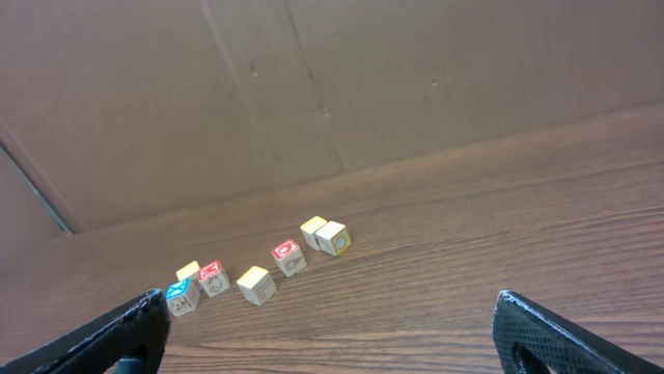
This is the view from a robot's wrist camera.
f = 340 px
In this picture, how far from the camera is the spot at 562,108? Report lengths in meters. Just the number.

0.530

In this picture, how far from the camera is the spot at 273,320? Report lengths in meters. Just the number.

0.369

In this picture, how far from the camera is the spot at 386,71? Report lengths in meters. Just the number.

0.560

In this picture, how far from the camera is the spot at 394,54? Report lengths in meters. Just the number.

0.546

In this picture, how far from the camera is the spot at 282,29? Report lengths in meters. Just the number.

0.563

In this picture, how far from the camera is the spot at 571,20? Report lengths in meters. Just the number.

0.475

